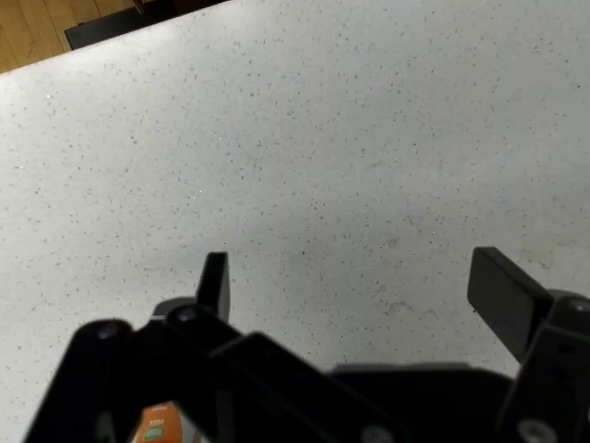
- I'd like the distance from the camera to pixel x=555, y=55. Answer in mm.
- 400 mm
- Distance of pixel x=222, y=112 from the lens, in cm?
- 35.7 cm
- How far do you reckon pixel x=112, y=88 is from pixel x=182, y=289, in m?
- 0.172 m
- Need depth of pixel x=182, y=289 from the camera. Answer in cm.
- 37.9 cm
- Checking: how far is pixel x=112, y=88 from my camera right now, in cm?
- 33.8 cm
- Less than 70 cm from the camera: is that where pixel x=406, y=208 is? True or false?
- true
